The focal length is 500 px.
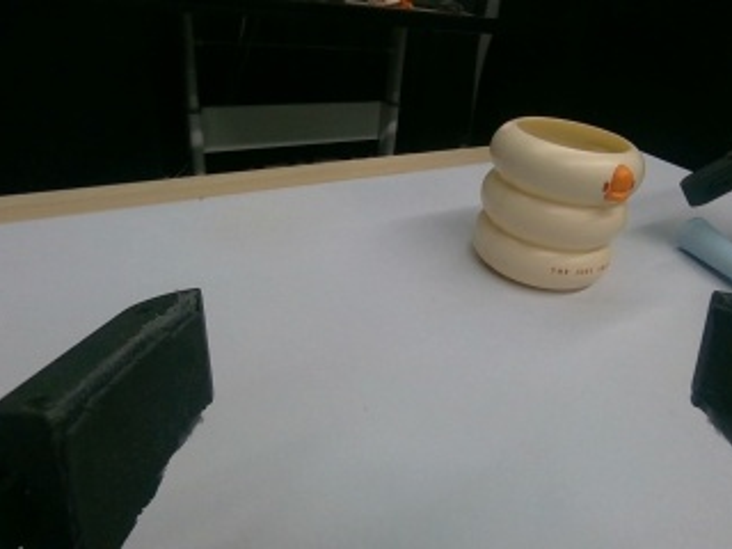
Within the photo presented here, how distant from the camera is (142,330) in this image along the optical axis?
2.88 inches

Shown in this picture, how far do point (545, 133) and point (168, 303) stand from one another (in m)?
0.336

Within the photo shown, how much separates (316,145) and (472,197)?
5.001 feet

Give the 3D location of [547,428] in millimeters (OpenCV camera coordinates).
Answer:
(90, 76, 237)

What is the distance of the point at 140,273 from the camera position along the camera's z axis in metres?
0.318

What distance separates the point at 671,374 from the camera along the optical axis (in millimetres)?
278

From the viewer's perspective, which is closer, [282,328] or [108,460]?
[108,460]

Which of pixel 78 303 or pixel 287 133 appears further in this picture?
pixel 287 133

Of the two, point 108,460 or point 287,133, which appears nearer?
point 108,460

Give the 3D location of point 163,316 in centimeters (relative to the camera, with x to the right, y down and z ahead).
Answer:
(-3.0, 0.6, 7.8)

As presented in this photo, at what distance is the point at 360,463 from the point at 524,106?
154.3 cm

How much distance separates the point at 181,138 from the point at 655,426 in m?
1.650

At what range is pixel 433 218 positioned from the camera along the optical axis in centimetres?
42.7

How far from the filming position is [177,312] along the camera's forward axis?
80 millimetres

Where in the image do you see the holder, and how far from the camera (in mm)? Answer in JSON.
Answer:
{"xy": [557, 207], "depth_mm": 306}

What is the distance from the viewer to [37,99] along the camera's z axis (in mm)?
1285

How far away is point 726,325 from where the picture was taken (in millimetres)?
75

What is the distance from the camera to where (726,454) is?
23.0 centimetres
